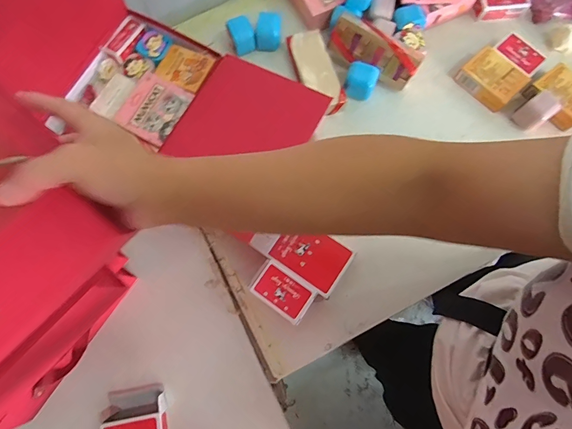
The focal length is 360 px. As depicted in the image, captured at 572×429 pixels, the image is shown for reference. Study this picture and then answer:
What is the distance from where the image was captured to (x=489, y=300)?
426 mm

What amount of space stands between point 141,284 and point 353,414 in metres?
0.939

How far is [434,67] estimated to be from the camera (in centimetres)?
68.6

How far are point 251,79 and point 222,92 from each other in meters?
0.054

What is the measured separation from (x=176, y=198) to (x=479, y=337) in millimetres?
371

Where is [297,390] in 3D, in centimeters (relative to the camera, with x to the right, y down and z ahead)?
(3.9, 61.4, 124.8)

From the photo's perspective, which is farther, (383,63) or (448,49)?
(448,49)

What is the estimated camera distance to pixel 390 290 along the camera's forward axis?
57.7cm

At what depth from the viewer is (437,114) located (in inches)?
26.65

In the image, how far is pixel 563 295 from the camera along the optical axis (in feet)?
0.793

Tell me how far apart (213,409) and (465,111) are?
681 mm

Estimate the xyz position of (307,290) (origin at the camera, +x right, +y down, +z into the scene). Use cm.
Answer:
(3.2, 11.5, 53.7)

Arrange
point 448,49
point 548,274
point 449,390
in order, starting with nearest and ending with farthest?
point 548,274 → point 449,390 → point 448,49

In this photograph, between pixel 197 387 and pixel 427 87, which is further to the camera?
pixel 427 87

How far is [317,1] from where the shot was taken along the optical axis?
2.227 ft

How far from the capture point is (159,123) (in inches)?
23.65

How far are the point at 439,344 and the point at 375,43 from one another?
49.3cm

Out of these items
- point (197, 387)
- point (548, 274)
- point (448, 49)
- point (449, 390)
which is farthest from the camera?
point (448, 49)

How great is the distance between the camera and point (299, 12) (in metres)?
0.707

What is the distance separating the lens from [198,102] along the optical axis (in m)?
0.604

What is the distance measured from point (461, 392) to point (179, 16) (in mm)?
791

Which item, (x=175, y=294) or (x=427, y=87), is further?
(x=427, y=87)

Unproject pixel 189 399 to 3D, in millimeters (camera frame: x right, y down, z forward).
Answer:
(-153, 293, 561)
